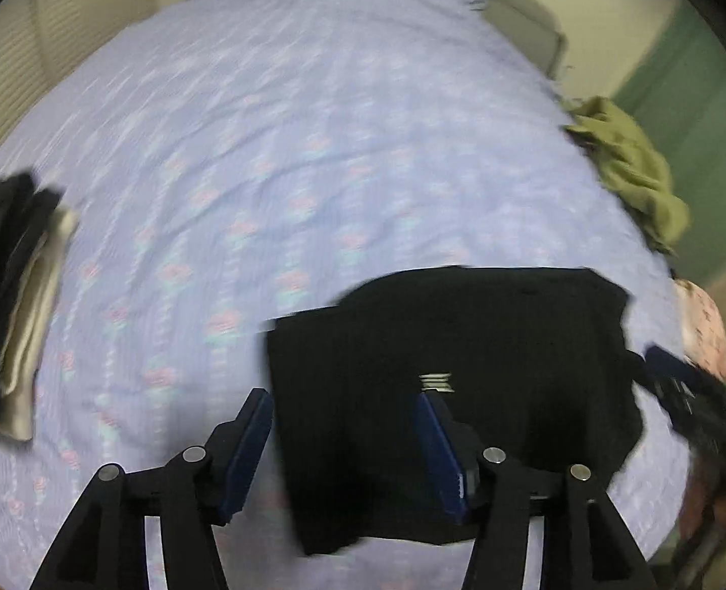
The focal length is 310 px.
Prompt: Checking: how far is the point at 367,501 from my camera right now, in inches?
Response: about 6.8in

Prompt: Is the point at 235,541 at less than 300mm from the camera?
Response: yes

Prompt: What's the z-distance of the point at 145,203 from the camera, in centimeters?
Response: about 24.3cm

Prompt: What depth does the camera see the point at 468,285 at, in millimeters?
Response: about 265mm

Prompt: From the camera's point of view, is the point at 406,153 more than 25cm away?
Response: yes

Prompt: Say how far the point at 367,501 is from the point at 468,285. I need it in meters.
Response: about 0.193m

